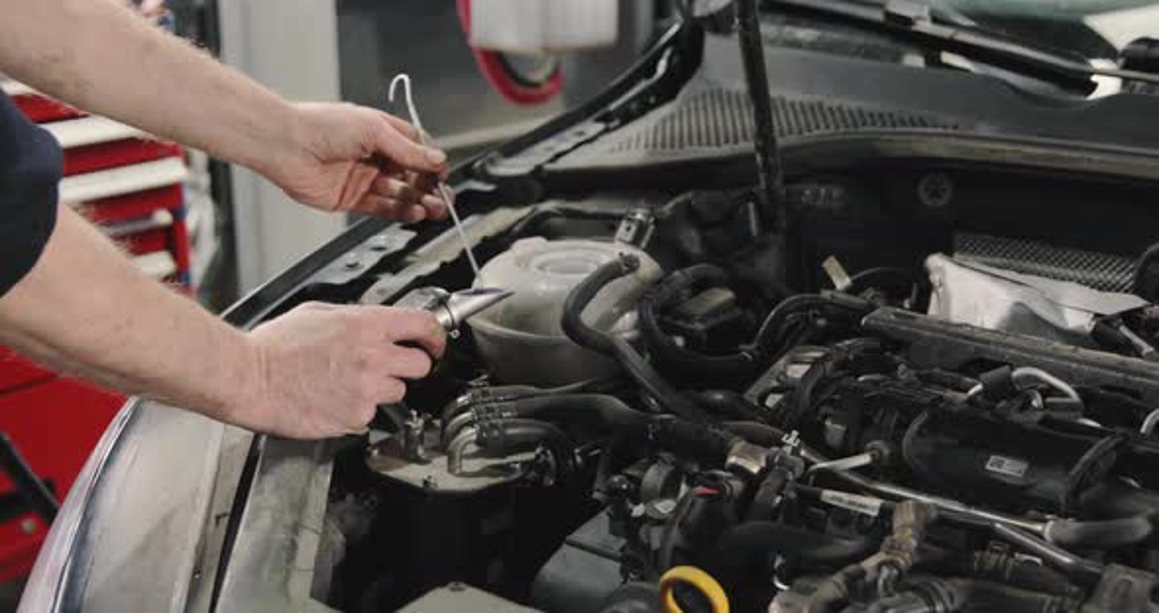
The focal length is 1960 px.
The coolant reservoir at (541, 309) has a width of 0.15 m.
